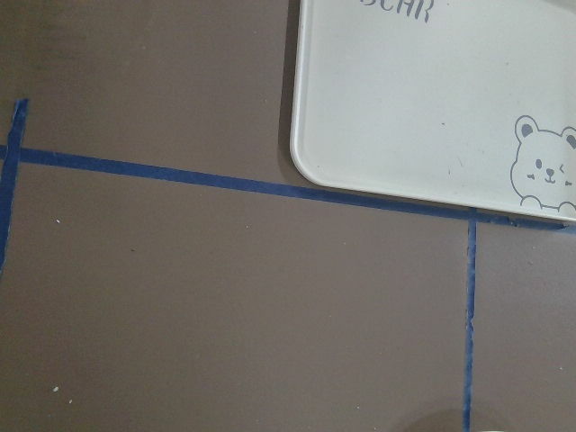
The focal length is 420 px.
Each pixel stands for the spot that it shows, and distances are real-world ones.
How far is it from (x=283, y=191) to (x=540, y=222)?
11.63 inches

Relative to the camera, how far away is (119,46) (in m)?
0.316

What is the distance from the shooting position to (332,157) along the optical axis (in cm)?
36.9

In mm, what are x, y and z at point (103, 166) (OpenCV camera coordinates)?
(-135, -38, 306)

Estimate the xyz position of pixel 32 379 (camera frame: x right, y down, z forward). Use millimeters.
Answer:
(-172, 109, 281)

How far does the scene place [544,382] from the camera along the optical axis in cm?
43.7

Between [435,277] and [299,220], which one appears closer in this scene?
[299,220]

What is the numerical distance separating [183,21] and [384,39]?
187 mm

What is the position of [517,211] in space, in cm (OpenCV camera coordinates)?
(23.8, -0.8, 43.3)

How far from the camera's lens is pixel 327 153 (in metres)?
0.368

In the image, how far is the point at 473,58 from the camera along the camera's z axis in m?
0.434

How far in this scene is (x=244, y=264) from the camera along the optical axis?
337 mm

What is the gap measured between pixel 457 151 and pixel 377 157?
0.093 metres

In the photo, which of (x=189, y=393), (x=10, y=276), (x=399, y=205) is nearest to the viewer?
(x=10, y=276)

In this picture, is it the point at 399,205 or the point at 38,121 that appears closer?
the point at 38,121

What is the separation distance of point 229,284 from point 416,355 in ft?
0.616

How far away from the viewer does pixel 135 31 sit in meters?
0.321

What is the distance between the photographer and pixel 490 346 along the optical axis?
1.366 ft

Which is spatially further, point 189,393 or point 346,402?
point 346,402

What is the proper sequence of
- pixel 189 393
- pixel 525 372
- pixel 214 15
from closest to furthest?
pixel 189 393 < pixel 214 15 < pixel 525 372

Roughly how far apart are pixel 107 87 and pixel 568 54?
1.643 ft

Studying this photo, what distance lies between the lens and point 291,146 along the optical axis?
35.3 centimetres

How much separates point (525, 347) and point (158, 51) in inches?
17.60
